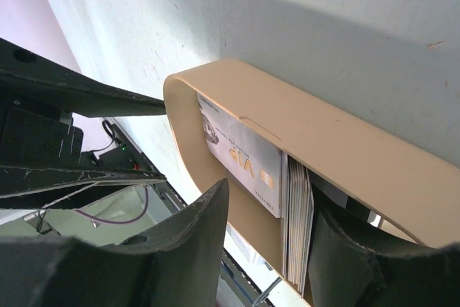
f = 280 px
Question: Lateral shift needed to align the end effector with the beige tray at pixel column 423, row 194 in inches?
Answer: 2.0 inches right.

